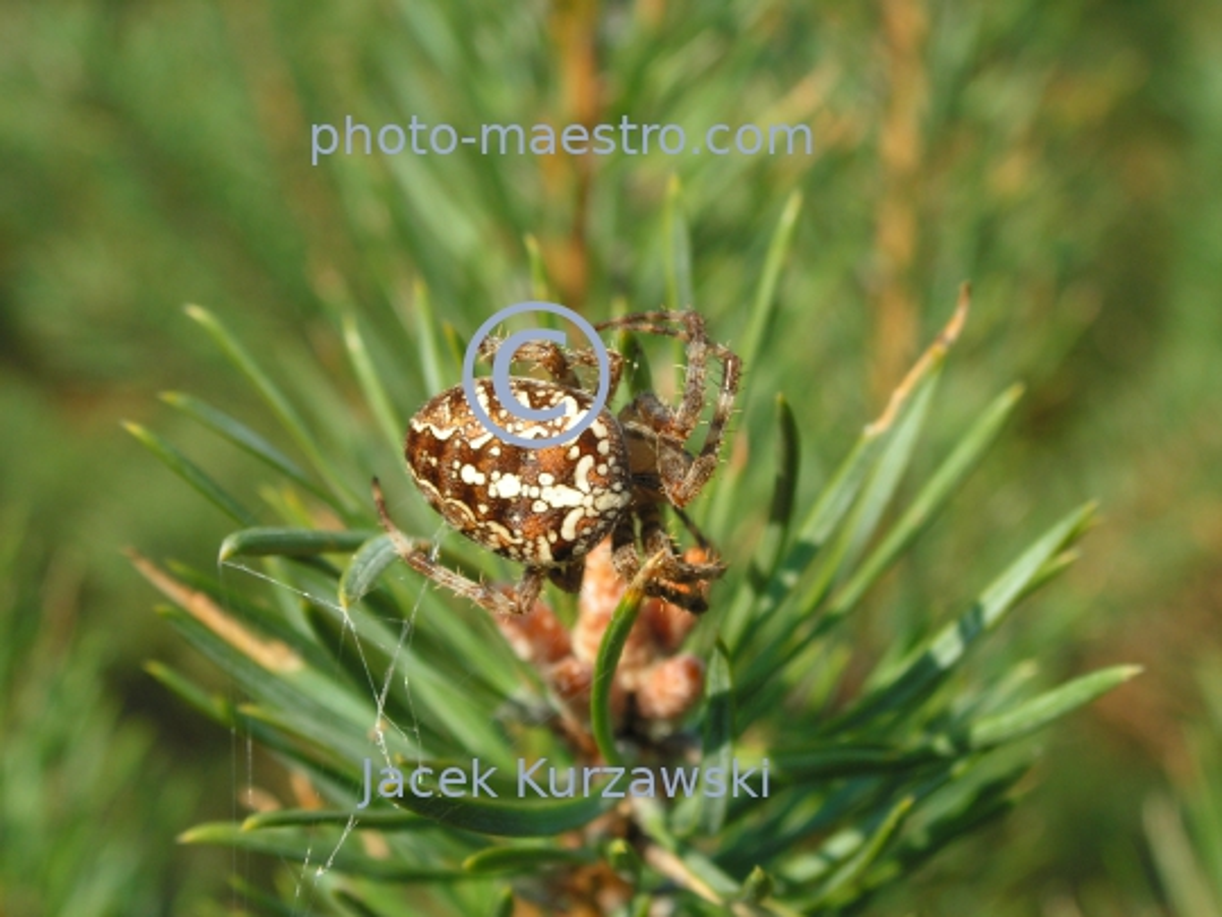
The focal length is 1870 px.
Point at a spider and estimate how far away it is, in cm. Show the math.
Location: (573, 474)
Endpoints: (388, 528), (727, 420)
Span in pixels = sqrt((727 - 388)^2 + (528 - 420)^2) = 356 px
Physical span ≈ 1.9 cm
Depth = focal length * physical span / span in pixels = 1870 * 1.9 / 356 = 10.0 cm
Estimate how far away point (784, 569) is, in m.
0.107
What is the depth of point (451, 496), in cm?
9.9
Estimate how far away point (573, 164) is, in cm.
14.5
